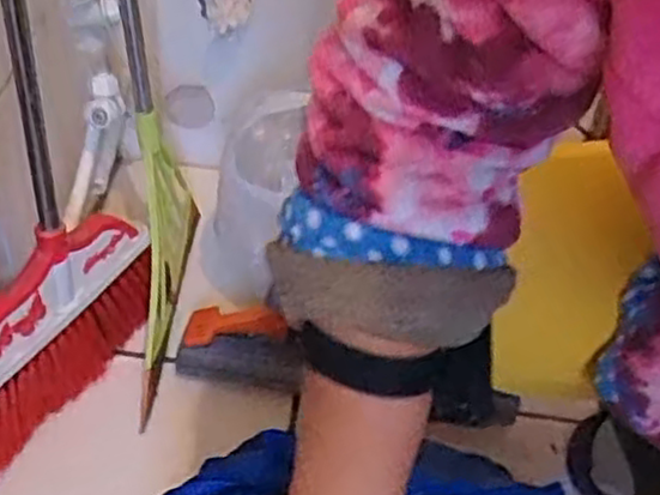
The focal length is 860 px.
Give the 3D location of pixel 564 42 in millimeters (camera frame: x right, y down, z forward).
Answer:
(79, -70, 302)

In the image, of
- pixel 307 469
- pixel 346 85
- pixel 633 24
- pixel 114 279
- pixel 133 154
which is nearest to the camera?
pixel 633 24

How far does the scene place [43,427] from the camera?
833mm

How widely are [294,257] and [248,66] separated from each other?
69.7 cm

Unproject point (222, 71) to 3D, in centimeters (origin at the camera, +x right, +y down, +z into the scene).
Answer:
(-13.4, -21.9, 105.2)

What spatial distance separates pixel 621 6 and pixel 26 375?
0.674 metres

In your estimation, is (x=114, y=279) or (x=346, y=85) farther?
(x=114, y=279)

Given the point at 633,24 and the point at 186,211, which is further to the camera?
the point at 186,211

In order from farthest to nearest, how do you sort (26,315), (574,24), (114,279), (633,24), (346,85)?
(114,279)
(26,315)
(346,85)
(574,24)
(633,24)

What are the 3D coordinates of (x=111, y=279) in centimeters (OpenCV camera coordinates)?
(-22.3, 3.3, 86.0)

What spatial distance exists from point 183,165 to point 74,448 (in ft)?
1.379

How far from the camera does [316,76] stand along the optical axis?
38.2cm

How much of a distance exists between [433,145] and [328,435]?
166mm

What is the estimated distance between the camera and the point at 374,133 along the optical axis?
1.204 ft

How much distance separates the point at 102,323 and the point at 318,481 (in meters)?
0.489

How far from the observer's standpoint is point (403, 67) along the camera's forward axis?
346mm

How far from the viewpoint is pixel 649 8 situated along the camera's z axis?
0.258 meters

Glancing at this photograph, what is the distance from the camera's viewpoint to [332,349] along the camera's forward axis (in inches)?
16.11

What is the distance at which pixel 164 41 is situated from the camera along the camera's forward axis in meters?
1.019

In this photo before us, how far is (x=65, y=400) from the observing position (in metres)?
0.854

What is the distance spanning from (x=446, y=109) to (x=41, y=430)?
24.91 inches

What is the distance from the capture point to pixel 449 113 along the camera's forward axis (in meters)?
0.349

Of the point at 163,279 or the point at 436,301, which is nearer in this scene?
the point at 436,301
